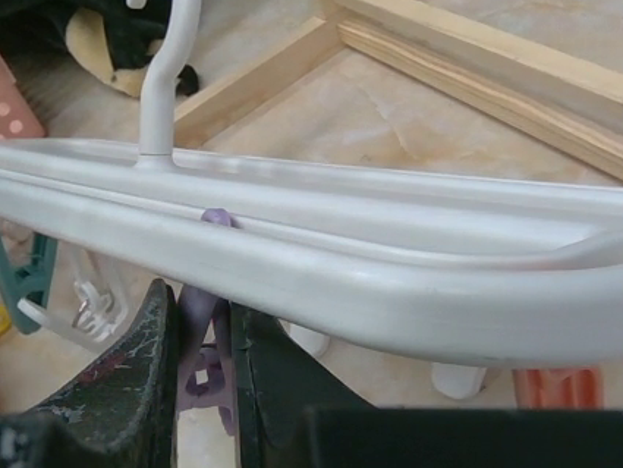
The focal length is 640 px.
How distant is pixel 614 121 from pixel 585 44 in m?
0.093

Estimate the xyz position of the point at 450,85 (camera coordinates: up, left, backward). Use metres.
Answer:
(0.074, -0.069, -0.325)

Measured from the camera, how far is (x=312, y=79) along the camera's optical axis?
14.84 inches

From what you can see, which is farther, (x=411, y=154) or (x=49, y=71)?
(x=49, y=71)

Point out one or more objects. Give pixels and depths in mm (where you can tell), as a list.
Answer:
- table (405, 385): 239 mm
- purple clothespin (204, 363)

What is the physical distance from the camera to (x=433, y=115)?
1.079 feet

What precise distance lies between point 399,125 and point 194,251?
23.5 centimetres

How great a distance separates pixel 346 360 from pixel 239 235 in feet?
0.510

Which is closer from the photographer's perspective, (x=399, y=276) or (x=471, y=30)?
(x=399, y=276)

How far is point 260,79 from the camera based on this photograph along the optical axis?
0.369 m

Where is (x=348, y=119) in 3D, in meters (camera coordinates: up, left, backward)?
(0.062, -0.019, -0.345)

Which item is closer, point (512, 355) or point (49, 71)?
point (512, 355)

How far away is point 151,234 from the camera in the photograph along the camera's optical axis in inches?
4.81

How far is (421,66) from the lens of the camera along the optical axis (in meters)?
0.336

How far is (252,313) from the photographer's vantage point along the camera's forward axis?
11.7 cm

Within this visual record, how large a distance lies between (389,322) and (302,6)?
0.390m

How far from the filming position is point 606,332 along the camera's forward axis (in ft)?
0.287

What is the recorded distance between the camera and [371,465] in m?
0.033
